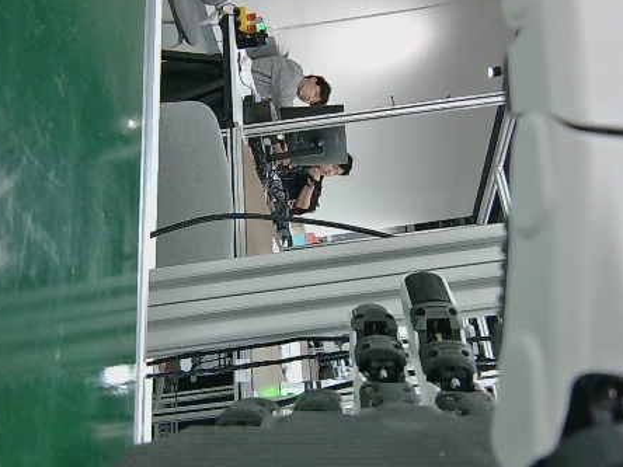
the spot at pixel 556,457 camera depth ... 66 mm.
the spot at pixel 552,234 camera depth ... 69 mm.
the spot at pixel 587,41 camera depth ... 71 mm.
the spot at pixel 615,7 camera depth ... 73 mm.
